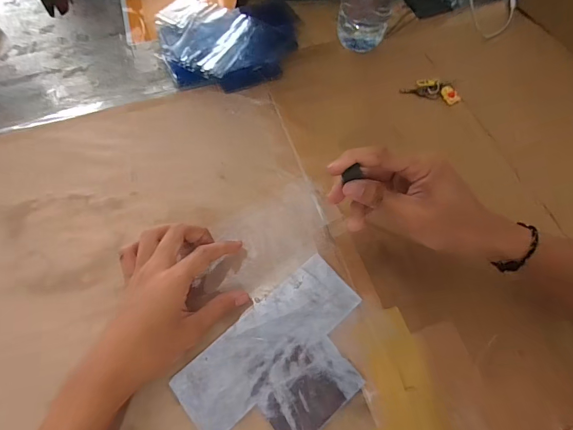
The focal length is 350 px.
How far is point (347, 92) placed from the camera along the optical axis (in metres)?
0.454

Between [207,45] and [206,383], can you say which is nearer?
[206,383]

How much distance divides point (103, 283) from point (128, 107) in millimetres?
225

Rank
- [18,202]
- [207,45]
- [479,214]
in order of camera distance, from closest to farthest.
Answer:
[479,214]
[18,202]
[207,45]

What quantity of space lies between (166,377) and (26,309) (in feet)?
0.495

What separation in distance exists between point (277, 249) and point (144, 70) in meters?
0.322

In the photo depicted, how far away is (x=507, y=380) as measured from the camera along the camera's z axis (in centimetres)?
31.2

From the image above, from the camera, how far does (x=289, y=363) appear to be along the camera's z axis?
1.012 ft

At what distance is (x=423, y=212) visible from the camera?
273mm

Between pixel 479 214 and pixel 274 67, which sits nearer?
pixel 479 214

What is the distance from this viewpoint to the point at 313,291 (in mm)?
331

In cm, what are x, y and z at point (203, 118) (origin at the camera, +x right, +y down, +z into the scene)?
(-10.1, -11.7, 42.0)

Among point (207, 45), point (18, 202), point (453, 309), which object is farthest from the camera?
point (207, 45)

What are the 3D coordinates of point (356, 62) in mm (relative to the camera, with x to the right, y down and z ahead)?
(95, -208, 474)

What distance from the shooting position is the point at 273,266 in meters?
0.342

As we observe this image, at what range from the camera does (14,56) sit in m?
0.478

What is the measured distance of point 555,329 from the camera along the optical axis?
324 mm

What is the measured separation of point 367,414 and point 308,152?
0.860 feet

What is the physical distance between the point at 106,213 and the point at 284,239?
187 mm

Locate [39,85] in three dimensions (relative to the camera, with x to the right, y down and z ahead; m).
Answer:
(-0.327, -0.171, 0.451)

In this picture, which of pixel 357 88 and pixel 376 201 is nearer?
pixel 376 201

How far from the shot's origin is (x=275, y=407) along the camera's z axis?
296mm

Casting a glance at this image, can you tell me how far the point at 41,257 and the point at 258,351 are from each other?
0.232m
